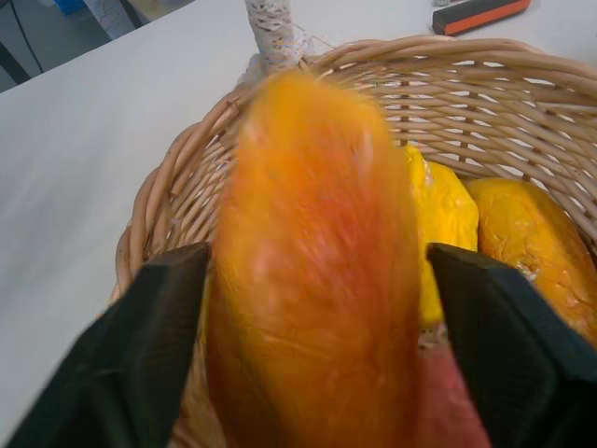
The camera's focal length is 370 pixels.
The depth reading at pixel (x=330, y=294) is 3 inches.
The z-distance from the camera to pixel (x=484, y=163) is 8 inches.
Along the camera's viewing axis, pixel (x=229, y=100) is 7 inches out.
